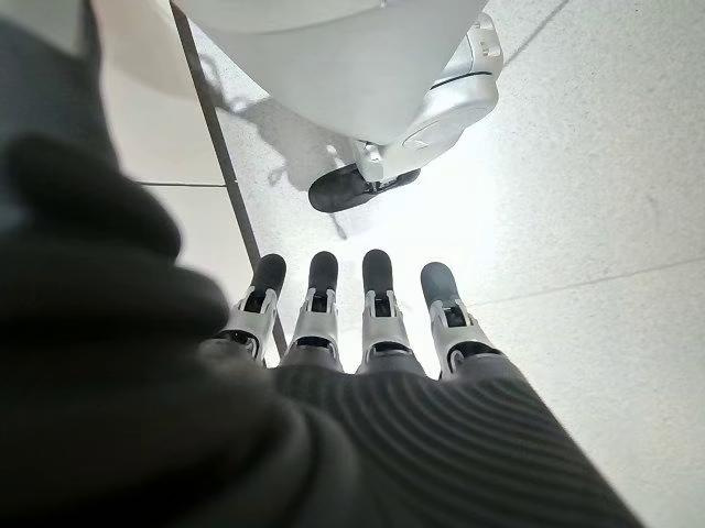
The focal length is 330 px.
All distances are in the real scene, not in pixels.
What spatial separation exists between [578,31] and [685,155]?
0.776 feet

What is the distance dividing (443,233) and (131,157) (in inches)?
17.20

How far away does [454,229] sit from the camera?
0.525 m

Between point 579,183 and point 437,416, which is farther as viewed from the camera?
point 579,183

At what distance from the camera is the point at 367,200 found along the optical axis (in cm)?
53.4

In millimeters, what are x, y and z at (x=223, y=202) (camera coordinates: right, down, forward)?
(-151, -94, 479)

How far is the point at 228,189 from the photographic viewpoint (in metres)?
0.517

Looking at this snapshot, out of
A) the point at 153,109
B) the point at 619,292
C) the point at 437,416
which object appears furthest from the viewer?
the point at 619,292

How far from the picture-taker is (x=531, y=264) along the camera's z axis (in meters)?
0.517

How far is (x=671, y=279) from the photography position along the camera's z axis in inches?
19.33

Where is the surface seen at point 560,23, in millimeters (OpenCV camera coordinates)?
(328, -342, 452)

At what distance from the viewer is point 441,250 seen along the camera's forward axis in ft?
1.752

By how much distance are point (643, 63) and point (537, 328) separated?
409 millimetres

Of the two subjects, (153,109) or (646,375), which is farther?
(646,375)

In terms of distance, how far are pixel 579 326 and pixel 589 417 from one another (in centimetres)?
16.6

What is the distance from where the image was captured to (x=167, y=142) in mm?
382

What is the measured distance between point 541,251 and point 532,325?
0.398 ft

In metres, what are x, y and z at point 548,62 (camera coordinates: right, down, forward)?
(0.316, -0.292, 0.463)

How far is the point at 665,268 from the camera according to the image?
0.490m

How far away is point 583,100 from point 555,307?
1.016ft

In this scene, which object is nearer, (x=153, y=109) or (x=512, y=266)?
(x=153, y=109)

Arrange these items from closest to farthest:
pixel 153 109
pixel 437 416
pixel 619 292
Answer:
pixel 437 416
pixel 153 109
pixel 619 292

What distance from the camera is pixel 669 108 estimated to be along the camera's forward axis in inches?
17.68
